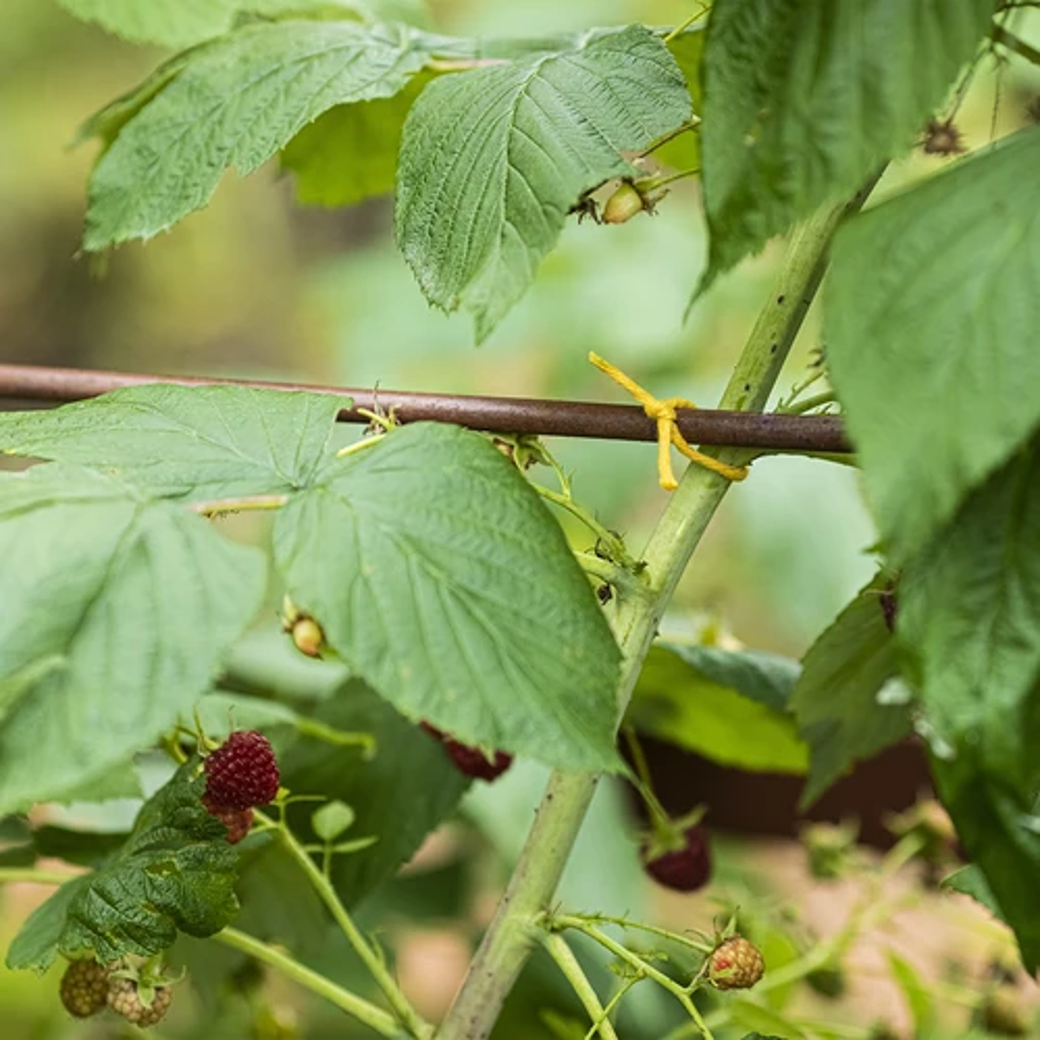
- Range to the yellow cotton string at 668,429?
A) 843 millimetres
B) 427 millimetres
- B)
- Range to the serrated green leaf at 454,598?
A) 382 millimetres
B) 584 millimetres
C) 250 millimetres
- A)
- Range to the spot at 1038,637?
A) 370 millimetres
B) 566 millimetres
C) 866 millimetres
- A)
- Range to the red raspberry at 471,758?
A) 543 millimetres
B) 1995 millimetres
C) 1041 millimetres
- A)
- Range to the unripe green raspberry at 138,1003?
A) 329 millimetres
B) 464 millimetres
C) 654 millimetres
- B)
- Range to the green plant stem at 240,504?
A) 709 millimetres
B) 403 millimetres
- B)
